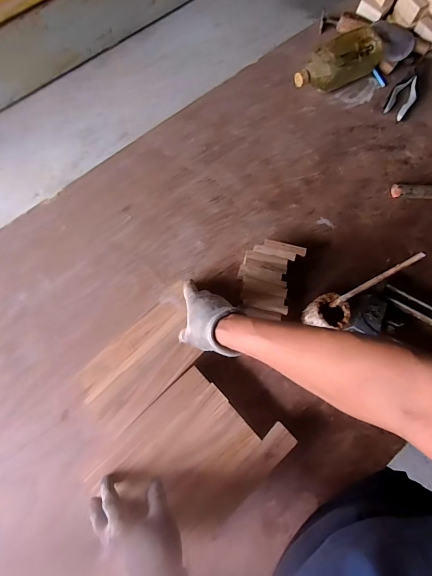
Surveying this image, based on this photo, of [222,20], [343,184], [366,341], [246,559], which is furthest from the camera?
[222,20]

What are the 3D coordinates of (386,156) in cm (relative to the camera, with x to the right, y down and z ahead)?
(38.4, -29.6, 74.2)

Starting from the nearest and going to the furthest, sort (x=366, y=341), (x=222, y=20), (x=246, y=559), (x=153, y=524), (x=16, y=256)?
(x=366, y=341) → (x=153, y=524) → (x=246, y=559) → (x=16, y=256) → (x=222, y=20)

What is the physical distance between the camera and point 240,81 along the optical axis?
2.518ft

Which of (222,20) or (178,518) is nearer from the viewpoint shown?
(178,518)

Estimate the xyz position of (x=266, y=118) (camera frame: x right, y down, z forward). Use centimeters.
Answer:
(11.5, -39.0, 75.3)

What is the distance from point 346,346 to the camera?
0.340 meters

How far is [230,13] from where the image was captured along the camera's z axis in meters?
1.723

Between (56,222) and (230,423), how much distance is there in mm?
513

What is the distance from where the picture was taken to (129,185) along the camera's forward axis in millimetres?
694

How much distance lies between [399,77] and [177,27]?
56.22 inches

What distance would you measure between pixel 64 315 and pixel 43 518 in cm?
34.3

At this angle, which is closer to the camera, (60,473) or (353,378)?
(353,378)

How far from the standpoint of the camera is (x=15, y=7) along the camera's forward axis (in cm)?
131.2

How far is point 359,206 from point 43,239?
66.4cm

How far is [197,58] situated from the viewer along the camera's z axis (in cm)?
171.8

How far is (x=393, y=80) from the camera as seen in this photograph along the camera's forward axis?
78.9 cm

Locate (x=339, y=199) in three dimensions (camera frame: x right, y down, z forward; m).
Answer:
(0.273, -0.194, 0.724)

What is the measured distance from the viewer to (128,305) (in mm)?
654

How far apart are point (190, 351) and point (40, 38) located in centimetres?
163.2

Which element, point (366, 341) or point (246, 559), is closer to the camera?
point (366, 341)

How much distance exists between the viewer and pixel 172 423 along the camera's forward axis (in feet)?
1.864

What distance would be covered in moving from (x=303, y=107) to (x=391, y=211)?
31.8 centimetres
